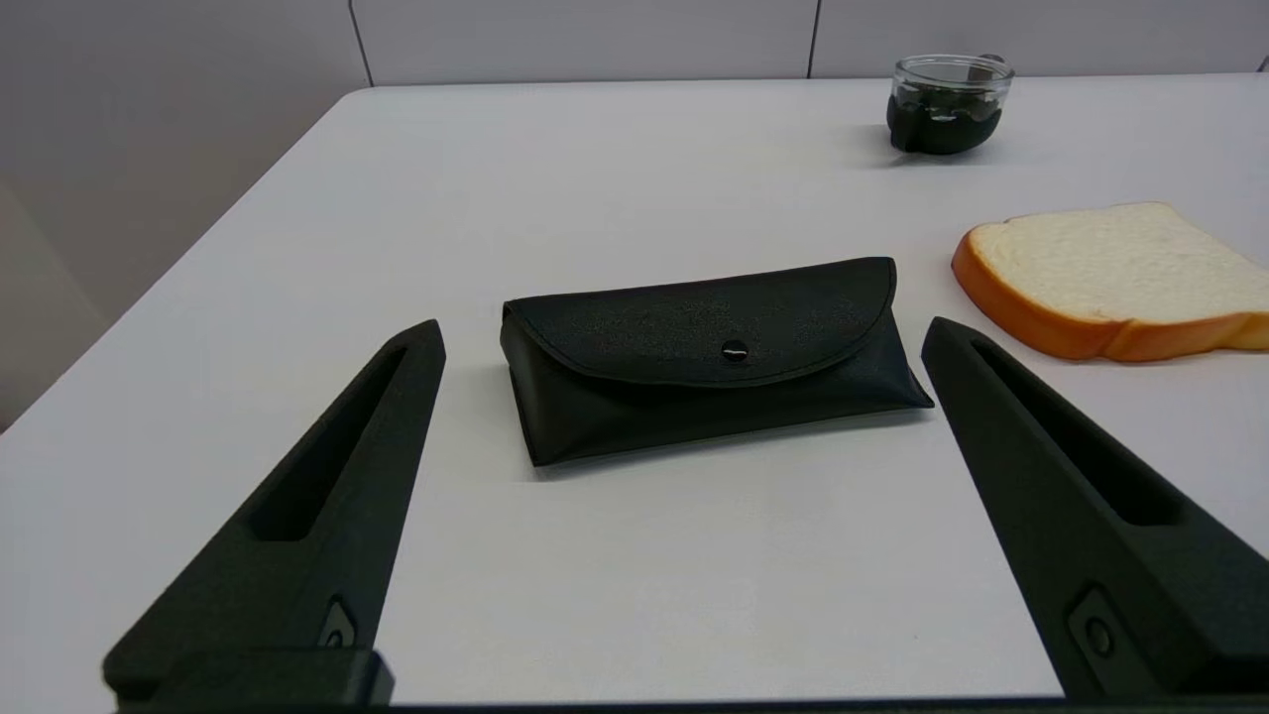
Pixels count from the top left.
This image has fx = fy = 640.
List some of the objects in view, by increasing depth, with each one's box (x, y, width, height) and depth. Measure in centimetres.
- black leather glasses case: [501, 257, 432, 208]; 23.9 cm
- white bread slice: [953, 202, 316, 159]; 29.8 cm
- glass jar: [887, 55, 127, 100]; 42.2 cm

